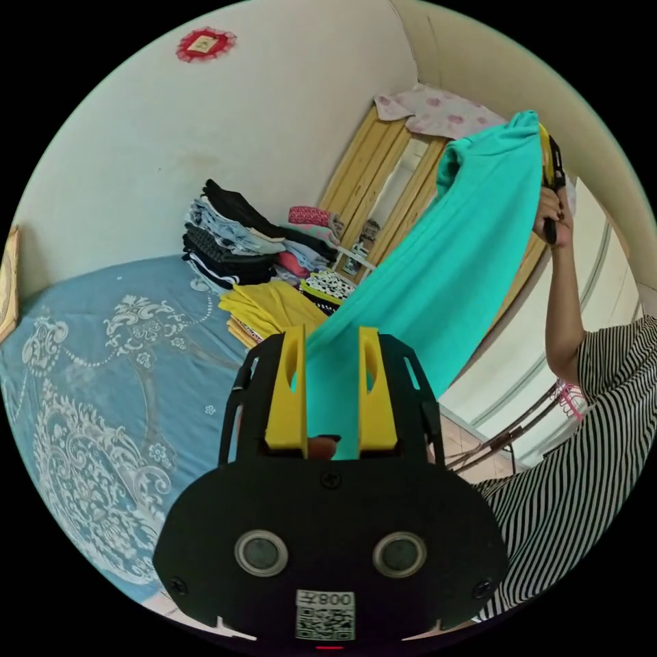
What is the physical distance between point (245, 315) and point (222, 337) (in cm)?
10.4

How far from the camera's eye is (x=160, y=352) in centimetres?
41.0

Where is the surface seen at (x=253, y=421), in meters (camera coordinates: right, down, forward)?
(-0.030, 0.033, 0.067)

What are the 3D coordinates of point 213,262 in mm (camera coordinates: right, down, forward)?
(-487, -302, 682)

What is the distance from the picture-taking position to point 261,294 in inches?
25.51

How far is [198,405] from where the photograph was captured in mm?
375

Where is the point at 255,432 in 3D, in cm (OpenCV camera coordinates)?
(-2.8, 3.6, 6.3)

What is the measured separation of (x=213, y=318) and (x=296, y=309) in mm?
307

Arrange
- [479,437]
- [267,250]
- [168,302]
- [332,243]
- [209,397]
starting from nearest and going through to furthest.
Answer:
[209,397] < [168,302] < [267,250] < [332,243] < [479,437]

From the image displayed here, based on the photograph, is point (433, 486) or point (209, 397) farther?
point (209, 397)

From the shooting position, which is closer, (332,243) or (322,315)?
(322,315)

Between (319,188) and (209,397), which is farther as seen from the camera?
(319,188)

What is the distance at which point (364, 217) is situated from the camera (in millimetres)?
1352

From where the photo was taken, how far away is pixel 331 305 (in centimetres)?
85.5

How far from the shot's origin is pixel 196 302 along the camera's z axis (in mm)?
626

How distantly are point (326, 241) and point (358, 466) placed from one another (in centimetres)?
125.3

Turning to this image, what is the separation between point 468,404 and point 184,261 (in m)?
2.50

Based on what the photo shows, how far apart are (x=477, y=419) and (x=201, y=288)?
252.7 centimetres

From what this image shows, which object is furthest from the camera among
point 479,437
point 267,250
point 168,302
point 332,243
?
point 479,437

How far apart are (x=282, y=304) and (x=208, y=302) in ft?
1.01

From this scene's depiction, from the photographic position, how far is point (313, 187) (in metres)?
1.15

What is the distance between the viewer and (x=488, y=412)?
1.49m

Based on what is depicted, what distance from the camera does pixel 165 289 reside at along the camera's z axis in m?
0.58
